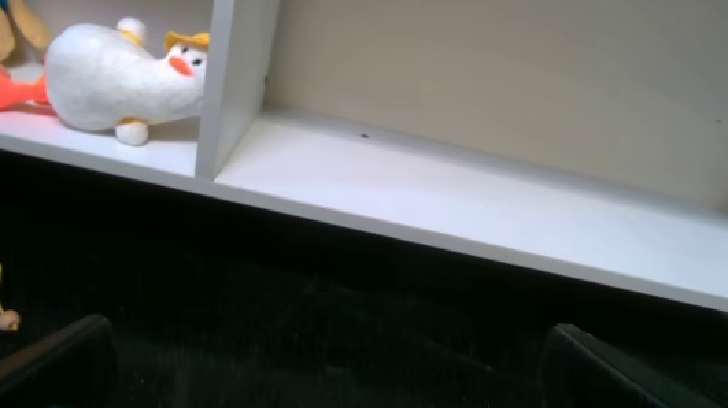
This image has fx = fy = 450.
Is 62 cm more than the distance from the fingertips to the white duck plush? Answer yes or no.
Yes.
